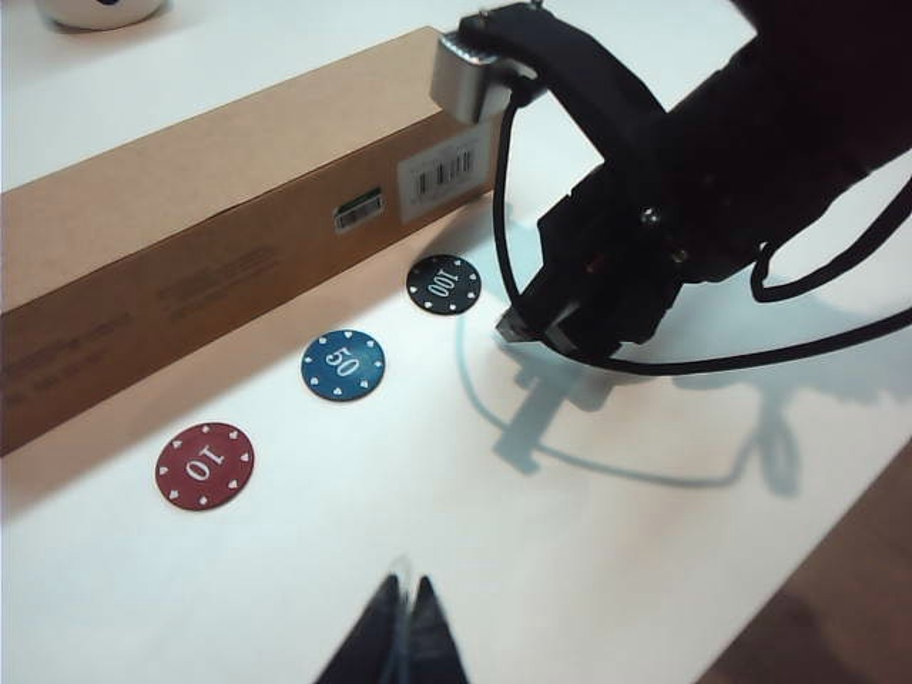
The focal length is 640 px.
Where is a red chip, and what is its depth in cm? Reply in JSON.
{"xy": [204, 466], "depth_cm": 26.9}
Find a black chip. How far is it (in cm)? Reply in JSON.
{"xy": [442, 284], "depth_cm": 33.3}
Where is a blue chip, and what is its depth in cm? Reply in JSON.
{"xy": [344, 364], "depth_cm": 30.1}
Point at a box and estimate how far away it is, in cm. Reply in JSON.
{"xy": [144, 250], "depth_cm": 25.0}
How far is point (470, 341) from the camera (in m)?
0.315
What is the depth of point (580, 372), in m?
0.307
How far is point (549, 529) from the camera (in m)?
0.263
